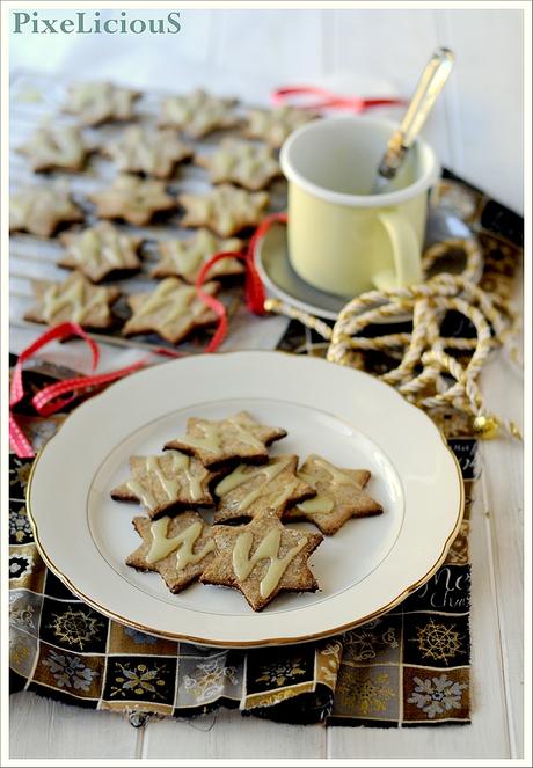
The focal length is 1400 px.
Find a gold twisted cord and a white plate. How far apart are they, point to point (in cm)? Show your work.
Gold twisted cord: at (426, 338), depth ≈ 80.8 cm
White plate: at (313, 429), depth ≈ 76.2 cm
Gap across the image ≈ 8.4 cm
Depth gap = 80.8 - 76.2 = 4.6 cm
Total distance = √(gap across the image² + depth gap²) = √(8.4² + 4.6²) = 9.6 cm
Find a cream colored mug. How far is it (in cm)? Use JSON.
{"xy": [348, 209], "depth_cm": 82.0}
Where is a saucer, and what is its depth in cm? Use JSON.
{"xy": [313, 295], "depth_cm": 86.1}
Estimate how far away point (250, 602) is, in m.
0.660
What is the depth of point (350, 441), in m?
0.754
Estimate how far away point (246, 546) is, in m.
0.678
